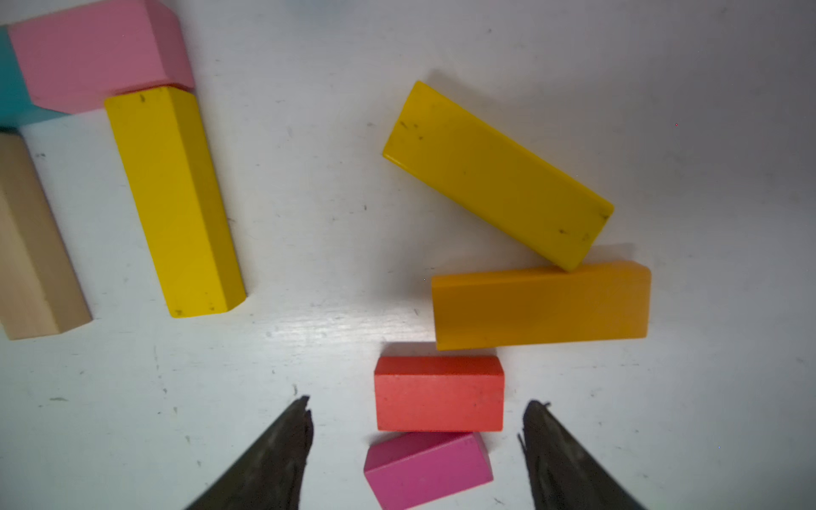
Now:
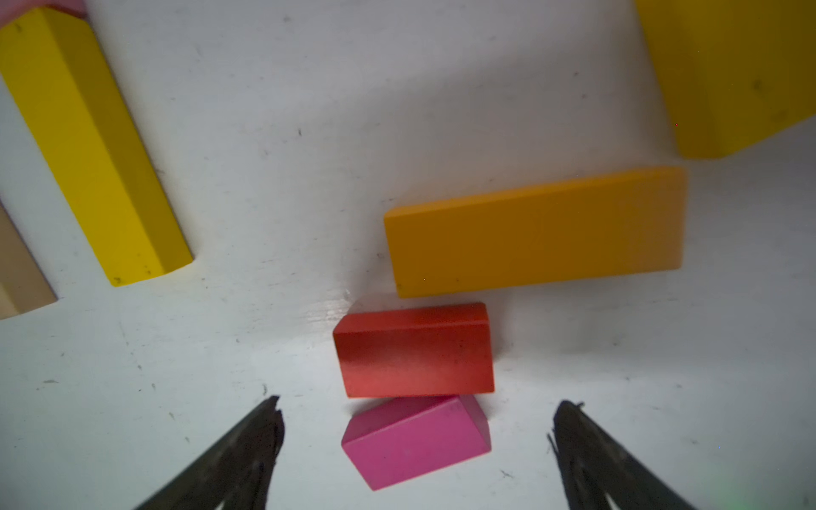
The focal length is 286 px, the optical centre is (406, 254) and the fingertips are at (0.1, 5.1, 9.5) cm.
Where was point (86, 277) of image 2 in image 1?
[130, 302]
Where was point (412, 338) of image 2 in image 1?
[441, 382]
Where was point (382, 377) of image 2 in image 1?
[412, 413]
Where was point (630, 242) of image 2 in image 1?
[612, 321]
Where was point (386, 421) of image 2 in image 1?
[407, 452]
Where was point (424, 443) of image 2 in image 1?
[439, 472]
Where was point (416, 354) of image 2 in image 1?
[443, 396]
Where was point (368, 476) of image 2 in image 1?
[384, 501]
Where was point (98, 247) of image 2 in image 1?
[167, 282]
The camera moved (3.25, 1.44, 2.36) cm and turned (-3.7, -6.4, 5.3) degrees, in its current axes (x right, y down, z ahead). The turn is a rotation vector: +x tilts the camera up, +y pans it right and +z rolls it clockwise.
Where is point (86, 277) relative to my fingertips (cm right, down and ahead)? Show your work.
In image 1: (130, 302)
Lens distortion: small
With the camera's turn undone = (130, 302) rotated by (3.7, 6.4, -5.3) degrees = (192, 301)
Shift in x = 192 - 86 = 106 px
Pixels from centre = 192 - 406 = -214 px
Depth = (focal length * move right - pixels from centre * move ahead) / shift = (286 * 3.25 - (-214) * 2.36) / 106 = (929.5 - (-505.04)) / 106 = 1434.54 / 106 = 13.5 cm
Right of the camera = (x - centre x) * depth / focal length = (86 - 406) * 13.5 / 286 = -15.1 cm
Down from the camera = (y - centre y) * depth / focal length = (277 - 254) * 13.5 / 286 = 1.1 cm
Offset = (right, down, depth) - fingertips = (-15.1, 1.1, 13.5) - (0.1, 5.1, 9.5) = (-15.2, -4.0, 4.0) cm
Between the fingers? no
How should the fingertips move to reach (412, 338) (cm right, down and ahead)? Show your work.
In image 1: (441, 382)
Lens distortion: small
With the camera's turn undone = (441, 382) rotated by (3.7, 6.4, -5.3) degrees = (484, 358)
Shift in x = 484 - 412 = 72 px
Pixels from centre = 484 - 406 = 78 px
Depth = (focal length * move right - pixels from centre * move ahead) / shift = (286 * 3.25 - 78 * 2.36) / 72 = (929.5 - 184.08) / 72 = 745.42 / 72 = 10.4 cm
Right of the camera ≈ 0.2 cm
Down from the camera ≈ 2.8 cm
Offset = (right, down, depth) - fingertips = (0.2, 2.8, 10.4) - (0.1, 5.1, 9.5) = (0.1, -2.3, 0.9) cm
Between the fingers? no
